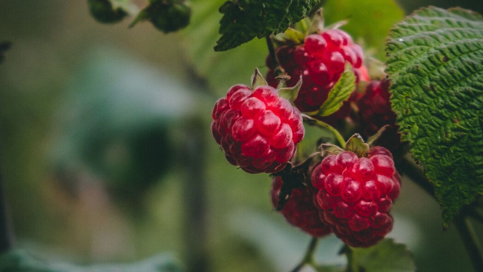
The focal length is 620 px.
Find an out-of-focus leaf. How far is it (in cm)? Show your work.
Pixel: (381, 258)
Opposite edges: (347, 258), (413, 260)
Apparent span = √((413 − 347)² + (260 − 258)²) = 66 px
True span ≈ 1.5 cm
Depth = focal length × true span / apparent span = 620 × 1.5 / 66 = 14.1 cm
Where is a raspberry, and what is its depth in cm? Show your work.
Pixel: (318, 66)
Opposite edges: (272, 85), (358, 46)
Apparent span = √((358 − 272)² + (85 − 46)²) = 94 px
True span ≈ 1.8 cm
Depth = focal length × true span / apparent span = 620 × 1.8 / 94 = 11.9 cm
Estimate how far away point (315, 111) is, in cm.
11.6
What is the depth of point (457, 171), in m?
0.110
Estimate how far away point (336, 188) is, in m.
0.110
